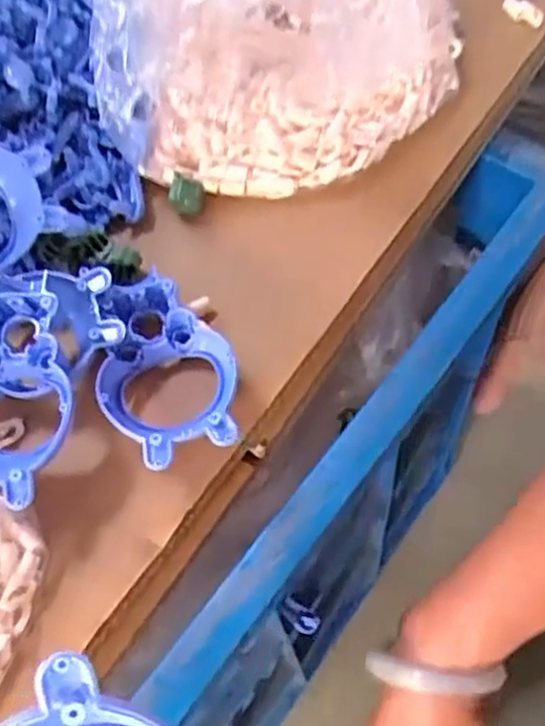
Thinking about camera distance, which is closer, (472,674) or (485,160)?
(472,674)

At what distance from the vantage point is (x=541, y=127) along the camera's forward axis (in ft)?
2.231

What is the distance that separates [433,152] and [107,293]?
195 mm

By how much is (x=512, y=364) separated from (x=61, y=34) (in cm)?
46.4

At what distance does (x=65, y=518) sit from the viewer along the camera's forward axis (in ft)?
1.037

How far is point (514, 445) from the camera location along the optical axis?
2.549 feet

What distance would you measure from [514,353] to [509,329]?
0.022 m

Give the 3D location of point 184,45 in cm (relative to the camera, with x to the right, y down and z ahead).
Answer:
(-4.8, -17.4, 42.1)

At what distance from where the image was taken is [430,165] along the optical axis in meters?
0.412

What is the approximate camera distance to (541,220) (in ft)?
1.319

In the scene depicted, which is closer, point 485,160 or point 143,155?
point 143,155

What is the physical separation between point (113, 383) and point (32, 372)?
3.5 centimetres

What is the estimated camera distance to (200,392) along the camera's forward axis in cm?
34.8

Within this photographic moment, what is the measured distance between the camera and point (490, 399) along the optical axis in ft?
2.455

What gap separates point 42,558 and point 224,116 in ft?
0.809

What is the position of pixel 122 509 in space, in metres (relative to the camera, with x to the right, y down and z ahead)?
(-0.065, 0.064, 0.318)

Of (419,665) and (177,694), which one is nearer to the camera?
(177,694)

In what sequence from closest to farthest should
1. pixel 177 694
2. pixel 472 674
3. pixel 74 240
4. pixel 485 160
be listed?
1. pixel 177 694
2. pixel 472 674
3. pixel 74 240
4. pixel 485 160

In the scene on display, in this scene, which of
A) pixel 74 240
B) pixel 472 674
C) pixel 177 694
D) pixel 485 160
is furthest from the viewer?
pixel 485 160

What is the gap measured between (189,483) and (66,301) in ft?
0.360

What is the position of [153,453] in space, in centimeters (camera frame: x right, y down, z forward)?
(-4.9, 3.8, 30.6)

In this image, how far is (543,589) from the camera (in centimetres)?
33.4

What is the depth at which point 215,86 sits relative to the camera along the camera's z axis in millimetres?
403
